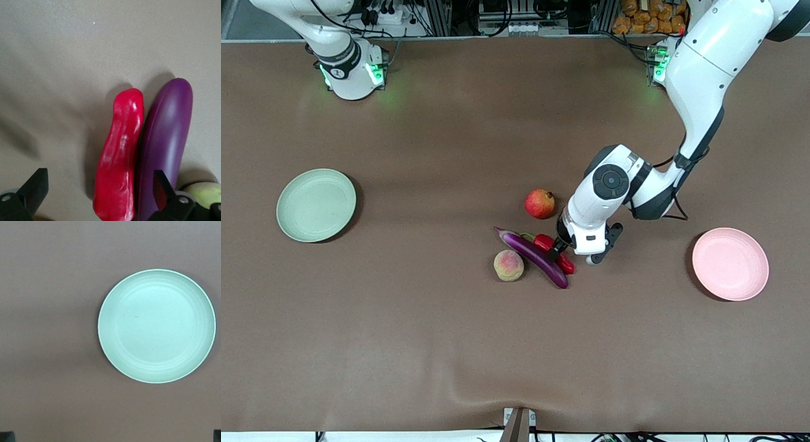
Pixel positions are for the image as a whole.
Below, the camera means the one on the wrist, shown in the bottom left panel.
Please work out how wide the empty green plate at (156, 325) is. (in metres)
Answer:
Looks like 0.227 m.
